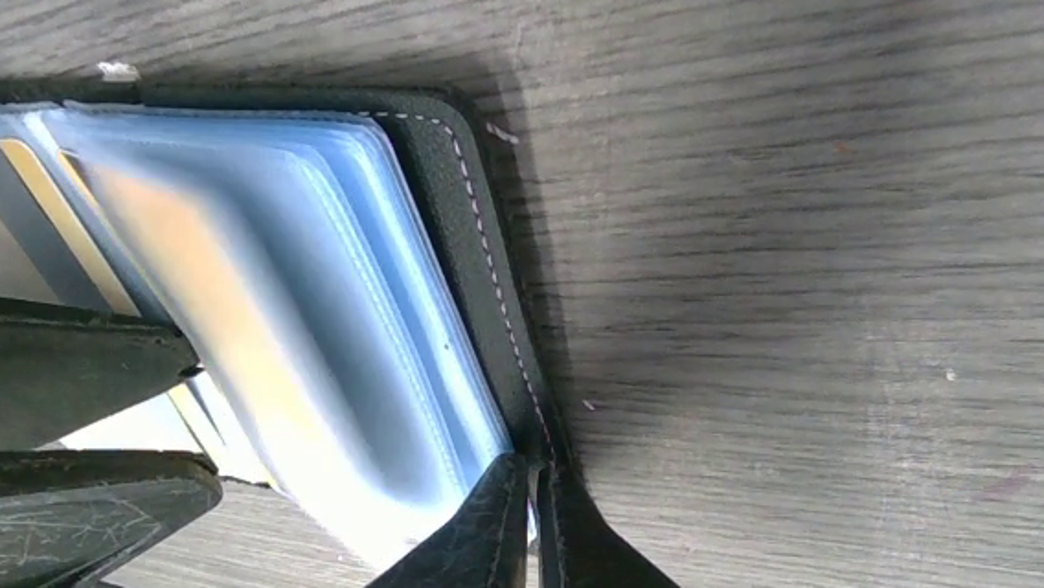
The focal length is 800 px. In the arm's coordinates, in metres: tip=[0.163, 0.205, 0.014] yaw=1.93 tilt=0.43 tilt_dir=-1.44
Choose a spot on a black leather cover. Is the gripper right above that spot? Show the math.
Black leather cover: pixel (453, 219)
Where the gripper would land: (541, 457)
Error right in the picture ≈ -0.010 m
Error up in the picture ≈ 0.055 m
Picture right, in the arm's axes = (cos(yaw), sin(yaw)) = (cos(1.93), sin(1.93)) = (-0.352, 0.936)
Picture up, in the arm's axes = (-sin(yaw), cos(yaw)) = (-0.936, -0.352)
Move = error right × picture right + error up × picture up = -0.010 × (-0.352, 0.936) + 0.055 × (-0.936, -0.352) = (-0.048, -0.029) m
New position = tip + move = (0.163, 0.205) + (-0.048, -0.029) = (0.115, 0.176) m
Distance to move = √((-0.048)² + (-0.029)²) = 0.056 m
Lined up (within 0.02 m)? 0.056 ≥ 0.02, so no
